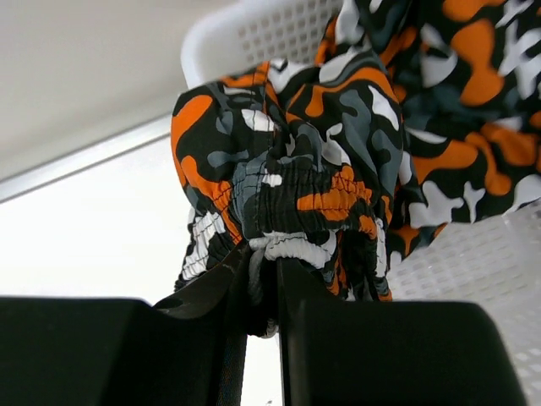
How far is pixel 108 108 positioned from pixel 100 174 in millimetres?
76

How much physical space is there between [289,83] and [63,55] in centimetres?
19.4

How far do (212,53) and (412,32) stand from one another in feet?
0.490

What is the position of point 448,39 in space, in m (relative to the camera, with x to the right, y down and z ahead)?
(0.107, -0.101, 0.206)

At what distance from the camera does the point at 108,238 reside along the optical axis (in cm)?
35.1

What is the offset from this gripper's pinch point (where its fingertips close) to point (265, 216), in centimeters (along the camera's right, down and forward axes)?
(0.1, -1.4, -3.2)

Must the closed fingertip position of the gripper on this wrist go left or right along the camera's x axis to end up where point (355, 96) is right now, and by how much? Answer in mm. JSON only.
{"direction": "right", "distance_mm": 44}

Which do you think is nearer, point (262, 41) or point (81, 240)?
point (262, 41)

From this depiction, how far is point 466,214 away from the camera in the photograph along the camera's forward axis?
24.3 cm

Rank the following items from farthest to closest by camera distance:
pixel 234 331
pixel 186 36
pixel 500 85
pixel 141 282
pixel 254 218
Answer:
pixel 141 282, pixel 186 36, pixel 500 85, pixel 254 218, pixel 234 331

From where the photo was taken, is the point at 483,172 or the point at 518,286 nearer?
the point at 483,172

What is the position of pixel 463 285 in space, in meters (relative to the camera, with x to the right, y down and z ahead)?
(0.175, 0.080, 0.310)

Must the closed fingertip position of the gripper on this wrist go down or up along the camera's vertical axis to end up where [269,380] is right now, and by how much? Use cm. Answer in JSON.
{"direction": "down", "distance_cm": 15.1}

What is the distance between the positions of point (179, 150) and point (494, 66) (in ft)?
0.659

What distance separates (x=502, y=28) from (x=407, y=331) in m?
0.240

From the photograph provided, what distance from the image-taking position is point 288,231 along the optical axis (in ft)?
0.379

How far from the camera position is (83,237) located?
354 millimetres

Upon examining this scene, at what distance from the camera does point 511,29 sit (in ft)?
0.659

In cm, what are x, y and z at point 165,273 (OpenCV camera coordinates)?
(-11.6, 7.5, 33.9)

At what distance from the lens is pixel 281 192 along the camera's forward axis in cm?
12.0

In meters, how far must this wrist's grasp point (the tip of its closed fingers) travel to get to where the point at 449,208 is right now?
0.160

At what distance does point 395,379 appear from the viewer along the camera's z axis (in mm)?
29

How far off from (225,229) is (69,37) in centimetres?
21.1

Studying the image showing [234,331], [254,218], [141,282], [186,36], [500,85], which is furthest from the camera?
[141,282]

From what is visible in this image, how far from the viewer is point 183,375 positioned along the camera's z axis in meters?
0.054

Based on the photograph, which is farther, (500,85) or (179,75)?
(179,75)

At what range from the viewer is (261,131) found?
0.462 feet
